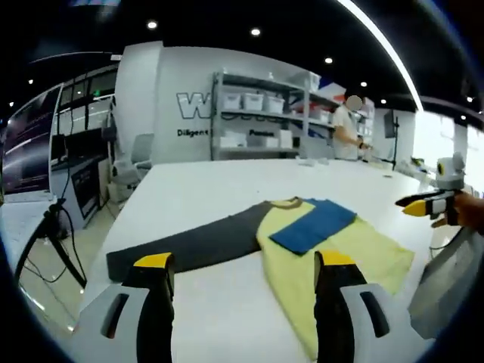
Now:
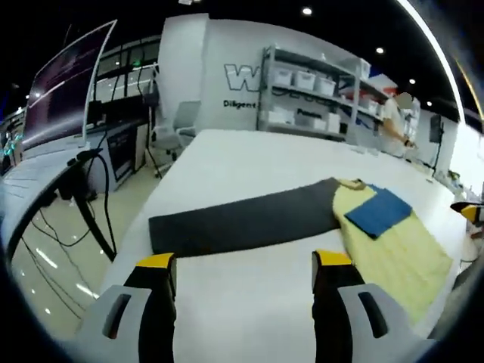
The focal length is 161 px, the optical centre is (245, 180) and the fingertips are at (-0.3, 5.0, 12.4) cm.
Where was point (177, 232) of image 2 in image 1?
[127, 265]
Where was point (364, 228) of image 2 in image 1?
[289, 246]
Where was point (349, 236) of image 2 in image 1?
[267, 258]
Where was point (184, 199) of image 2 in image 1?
[139, 232]
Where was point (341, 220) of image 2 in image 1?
[262, 243]
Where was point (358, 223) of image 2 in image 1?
[282, 243]
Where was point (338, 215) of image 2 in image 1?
[261, 238]
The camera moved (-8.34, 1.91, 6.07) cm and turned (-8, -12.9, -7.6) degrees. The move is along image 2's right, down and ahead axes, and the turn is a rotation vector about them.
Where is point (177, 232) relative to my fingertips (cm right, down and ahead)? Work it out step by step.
Match in image 1: (127, 265)
Lens distortion: too large to triangulate
Depth by eye ~ 21.4 cm
Right of the camera ~ -10.1 cm
Down from the camera ~ 7.7 cm
Offset = (right, down, depth) - fingertips = (-10.1, 7.7, 21.4) - (-0.3, 5.0, 12.4) = (-9.8, 2.7, 9.0) cm
Would the fingertips close on that exact spot? no
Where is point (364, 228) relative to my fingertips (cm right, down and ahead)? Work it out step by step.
Match in image 1: (289, 246)
Lens distortion: too large to triangulate
Depth by eye ~ 23.2 cm
Right of the camera ~ 22.3 cm
Down from the camera ~ 8.9 cm
Offset = (right, down, depth) - fingertips = (22.3, 8.9, 23.2) - (-0.3, 5.0, 12.4) = (22.6, 3.9, 10.8) cm
Would the fingertips close on that exact spot? no
